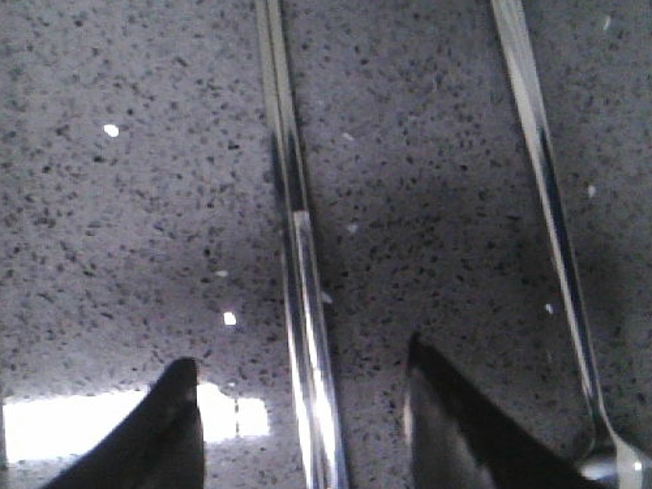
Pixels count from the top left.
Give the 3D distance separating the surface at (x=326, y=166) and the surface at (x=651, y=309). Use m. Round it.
I'd say 0.11 m.
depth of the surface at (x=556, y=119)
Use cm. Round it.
Around 20 cm.
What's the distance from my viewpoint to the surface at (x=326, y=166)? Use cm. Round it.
Maybe 19 cm.
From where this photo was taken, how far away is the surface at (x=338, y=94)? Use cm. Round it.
Around 19 cm.
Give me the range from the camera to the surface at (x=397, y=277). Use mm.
Around 196 mm.
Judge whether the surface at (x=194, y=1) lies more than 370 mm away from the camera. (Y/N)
N
